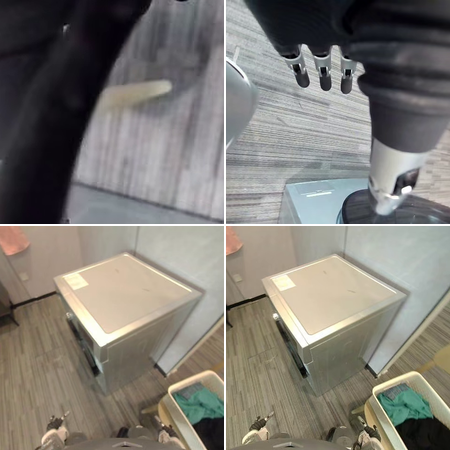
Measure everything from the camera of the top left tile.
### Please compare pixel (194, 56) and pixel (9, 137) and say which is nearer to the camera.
Pixel (9, 137)

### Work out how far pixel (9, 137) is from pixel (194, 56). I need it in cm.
57.2 cm

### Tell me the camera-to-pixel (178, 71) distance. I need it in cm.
61.6 cm

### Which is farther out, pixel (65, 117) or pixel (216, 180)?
Pixel (216, 180)

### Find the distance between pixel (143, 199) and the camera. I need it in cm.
68.6 cm

